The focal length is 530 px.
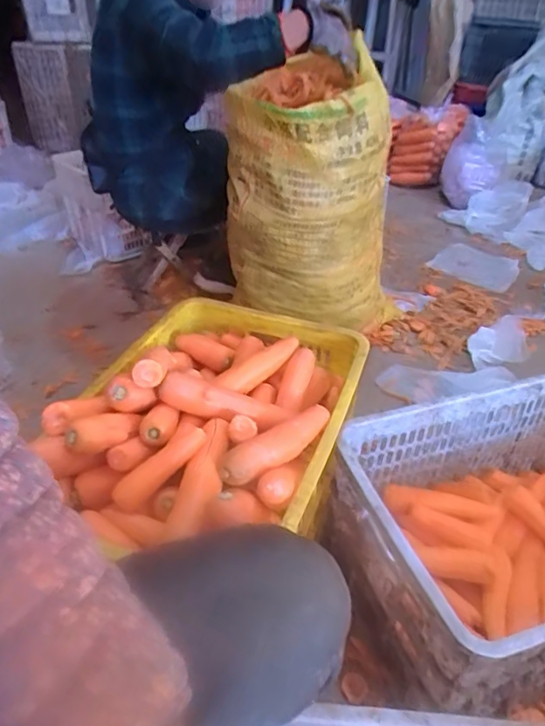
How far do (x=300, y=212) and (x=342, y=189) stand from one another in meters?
0.108

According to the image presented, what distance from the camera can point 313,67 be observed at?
1.370 metres

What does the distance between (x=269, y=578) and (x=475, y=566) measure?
1.560ft

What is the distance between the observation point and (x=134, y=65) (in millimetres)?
1340

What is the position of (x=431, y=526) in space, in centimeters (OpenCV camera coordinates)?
(25.0, 25.6, 83.5)

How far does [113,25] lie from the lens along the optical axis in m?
1.339

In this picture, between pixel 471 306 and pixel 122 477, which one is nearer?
pixel 122 477

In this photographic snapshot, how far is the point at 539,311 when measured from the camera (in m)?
1.680

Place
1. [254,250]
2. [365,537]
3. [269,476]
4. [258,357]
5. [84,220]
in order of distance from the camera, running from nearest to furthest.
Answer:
[269,476] < [365,537] < [258,357] < [254,250] < [84,220]

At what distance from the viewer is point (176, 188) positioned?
1.492 m

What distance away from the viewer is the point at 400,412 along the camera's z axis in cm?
81.2

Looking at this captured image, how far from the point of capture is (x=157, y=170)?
58.48 inches

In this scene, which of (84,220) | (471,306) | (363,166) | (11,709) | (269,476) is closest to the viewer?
(11,709)

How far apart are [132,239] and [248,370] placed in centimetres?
131.3

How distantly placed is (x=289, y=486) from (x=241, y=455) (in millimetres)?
70

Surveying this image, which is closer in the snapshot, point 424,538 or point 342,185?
point 424,538

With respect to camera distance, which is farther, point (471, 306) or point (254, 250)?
point (471, 306)

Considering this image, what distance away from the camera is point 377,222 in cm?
128.7

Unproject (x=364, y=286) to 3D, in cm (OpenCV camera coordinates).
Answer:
(22.6, -18.8, 130.9)

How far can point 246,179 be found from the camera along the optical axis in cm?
127.9

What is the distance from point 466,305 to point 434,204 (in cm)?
121.1

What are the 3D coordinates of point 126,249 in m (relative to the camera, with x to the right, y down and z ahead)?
(-0.565, -0.437, 2.061)

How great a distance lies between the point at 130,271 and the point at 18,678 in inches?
70.54
